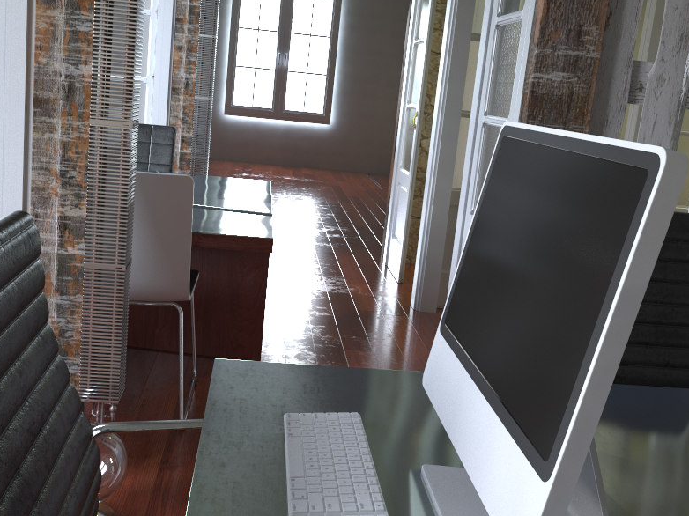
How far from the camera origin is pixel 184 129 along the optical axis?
5153 millimetres

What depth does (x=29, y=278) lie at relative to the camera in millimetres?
1070

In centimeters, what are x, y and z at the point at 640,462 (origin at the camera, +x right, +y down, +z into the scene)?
(44, 31, 119)

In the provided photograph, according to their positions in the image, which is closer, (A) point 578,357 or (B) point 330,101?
(A) point 578,357

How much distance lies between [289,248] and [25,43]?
3.97m

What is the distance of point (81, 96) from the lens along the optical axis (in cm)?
207

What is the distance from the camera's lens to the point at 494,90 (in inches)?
134

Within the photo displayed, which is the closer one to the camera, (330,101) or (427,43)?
(427,43)

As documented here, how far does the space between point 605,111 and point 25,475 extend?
178 centimetres

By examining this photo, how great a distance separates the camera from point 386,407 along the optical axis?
129 centimetres

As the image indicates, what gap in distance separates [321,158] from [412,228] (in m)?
6.23

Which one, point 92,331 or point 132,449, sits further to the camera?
point 132,449

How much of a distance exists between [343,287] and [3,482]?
4107mm

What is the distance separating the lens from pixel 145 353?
3471 mm

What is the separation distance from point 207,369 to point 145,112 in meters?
2.39

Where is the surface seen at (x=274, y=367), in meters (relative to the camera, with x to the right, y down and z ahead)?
(-0.13, 0.20, 1.42)

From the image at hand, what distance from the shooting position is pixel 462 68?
4.31m

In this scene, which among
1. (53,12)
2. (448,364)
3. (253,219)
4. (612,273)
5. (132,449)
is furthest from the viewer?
(253,219)

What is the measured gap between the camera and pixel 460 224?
3.71m

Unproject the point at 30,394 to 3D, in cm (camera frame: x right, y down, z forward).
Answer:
(-42, 18, 104)

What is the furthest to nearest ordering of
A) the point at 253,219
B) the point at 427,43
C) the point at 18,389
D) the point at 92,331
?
the point at 427,43 → the point at 253,219 → the point at 92,331 → the point at 18,389

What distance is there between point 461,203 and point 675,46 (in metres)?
1.65

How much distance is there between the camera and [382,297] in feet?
15.9
